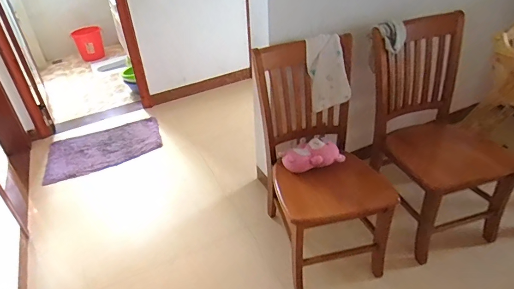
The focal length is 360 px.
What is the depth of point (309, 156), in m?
1.424
